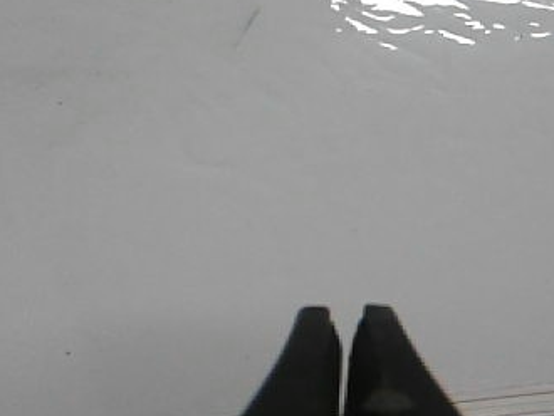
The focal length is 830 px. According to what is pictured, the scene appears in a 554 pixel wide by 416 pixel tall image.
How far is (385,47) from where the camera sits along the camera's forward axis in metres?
0.27

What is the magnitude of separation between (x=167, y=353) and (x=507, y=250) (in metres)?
0.10

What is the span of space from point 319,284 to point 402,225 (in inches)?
1.25

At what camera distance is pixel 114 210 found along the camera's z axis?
0.26 metres

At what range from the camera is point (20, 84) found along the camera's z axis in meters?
0.28

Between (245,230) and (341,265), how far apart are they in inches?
1.25

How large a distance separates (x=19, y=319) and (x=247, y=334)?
0.220 feet

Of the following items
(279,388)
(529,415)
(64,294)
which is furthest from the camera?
(64,294)

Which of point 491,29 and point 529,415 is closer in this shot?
point 529,415

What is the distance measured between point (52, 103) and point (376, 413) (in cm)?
21.2

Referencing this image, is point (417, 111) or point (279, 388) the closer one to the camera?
point (279, 388)

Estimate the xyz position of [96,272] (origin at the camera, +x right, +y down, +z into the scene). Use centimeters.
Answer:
(-5.4, 1.9, 25.8)

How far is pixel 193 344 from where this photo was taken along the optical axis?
248 millimetres

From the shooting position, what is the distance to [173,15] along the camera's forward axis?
0.28 meters

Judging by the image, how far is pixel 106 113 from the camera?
0.27 metres

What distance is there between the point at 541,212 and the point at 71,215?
0.478ft

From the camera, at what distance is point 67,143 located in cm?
27.0

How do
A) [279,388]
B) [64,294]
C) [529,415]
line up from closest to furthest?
[279,388] < [529,415] < [64,294]

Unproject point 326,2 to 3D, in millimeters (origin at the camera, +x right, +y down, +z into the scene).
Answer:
(17, -70, 278)

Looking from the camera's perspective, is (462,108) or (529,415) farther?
(462,108)

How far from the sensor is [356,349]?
102 mm

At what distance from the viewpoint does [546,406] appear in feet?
0.71

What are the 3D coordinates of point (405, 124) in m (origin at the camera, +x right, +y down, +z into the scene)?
(0.042, -0.027, 0.265)
